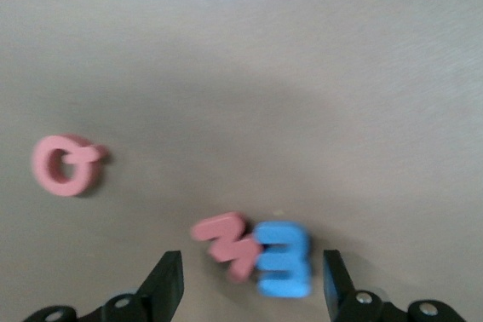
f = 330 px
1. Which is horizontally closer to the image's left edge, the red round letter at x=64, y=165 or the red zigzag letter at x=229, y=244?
The red round letter
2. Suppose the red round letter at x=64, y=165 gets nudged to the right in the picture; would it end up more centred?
Yes
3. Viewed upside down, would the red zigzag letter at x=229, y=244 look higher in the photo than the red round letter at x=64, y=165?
Yes
